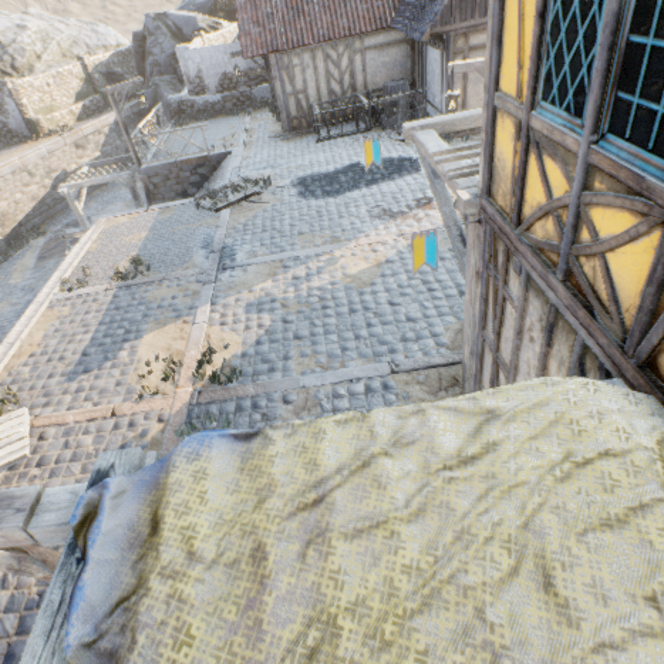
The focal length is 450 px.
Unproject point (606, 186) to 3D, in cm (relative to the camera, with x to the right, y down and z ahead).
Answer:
(152, -82, 265)

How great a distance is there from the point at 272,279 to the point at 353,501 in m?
7.90

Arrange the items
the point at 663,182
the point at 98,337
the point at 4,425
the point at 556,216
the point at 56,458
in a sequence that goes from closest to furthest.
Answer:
the point at 663,182 < the point at 556,216 < the point at 56,458 < the point at 4,425 < the point at 98,337

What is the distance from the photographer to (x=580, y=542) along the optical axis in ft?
6.32

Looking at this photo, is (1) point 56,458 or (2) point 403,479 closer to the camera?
(2) point 403,479

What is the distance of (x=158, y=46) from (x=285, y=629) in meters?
35.6

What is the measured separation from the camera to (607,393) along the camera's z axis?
249 cm

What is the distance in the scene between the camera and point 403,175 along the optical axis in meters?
13.0

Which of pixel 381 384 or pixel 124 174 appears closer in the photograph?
pixel 381 384

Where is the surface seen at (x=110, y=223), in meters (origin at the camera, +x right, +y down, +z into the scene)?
(-6.97, -3.40, 13.62)

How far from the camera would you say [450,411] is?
2516 millimetres

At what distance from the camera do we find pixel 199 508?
2235mm

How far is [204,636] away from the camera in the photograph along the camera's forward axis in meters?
1.82

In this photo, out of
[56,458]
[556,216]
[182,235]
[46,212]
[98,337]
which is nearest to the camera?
[556,216]

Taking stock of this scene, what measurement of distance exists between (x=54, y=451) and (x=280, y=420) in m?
3.55

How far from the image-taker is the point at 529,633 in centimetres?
172

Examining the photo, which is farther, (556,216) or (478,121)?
(478,121)

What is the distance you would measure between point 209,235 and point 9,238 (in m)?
17.2

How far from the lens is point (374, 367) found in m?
7.25

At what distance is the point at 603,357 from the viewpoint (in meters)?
2.97

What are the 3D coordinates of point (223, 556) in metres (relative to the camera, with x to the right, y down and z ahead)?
(-0.50, 1.01, 2.06)

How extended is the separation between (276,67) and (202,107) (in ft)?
26.1

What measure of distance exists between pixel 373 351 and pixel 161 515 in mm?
5531
